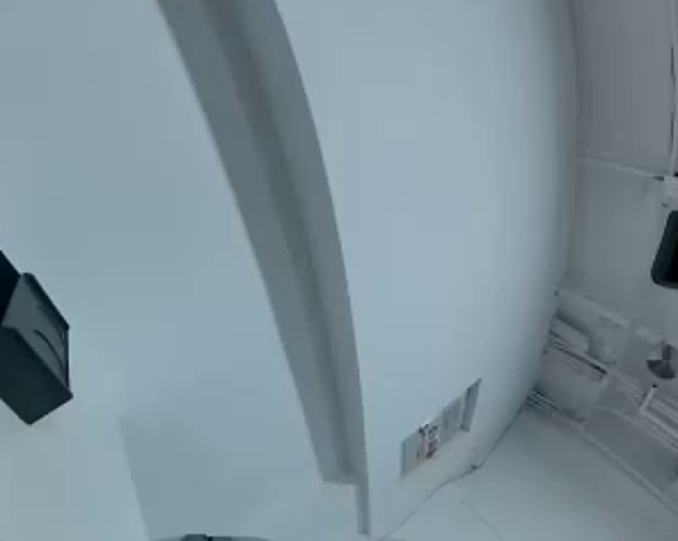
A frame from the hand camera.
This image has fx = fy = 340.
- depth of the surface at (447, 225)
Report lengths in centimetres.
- That's 114.6 cm.
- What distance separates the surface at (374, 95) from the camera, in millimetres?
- Approximately 843 mm.
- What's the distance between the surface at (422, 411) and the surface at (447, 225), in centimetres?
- Approximately 74.1 cm.
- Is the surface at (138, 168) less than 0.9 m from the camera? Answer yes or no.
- Yes
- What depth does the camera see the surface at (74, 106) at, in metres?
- That's 0.538 m.
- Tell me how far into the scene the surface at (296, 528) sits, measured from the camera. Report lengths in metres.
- Close to 1.411 m.
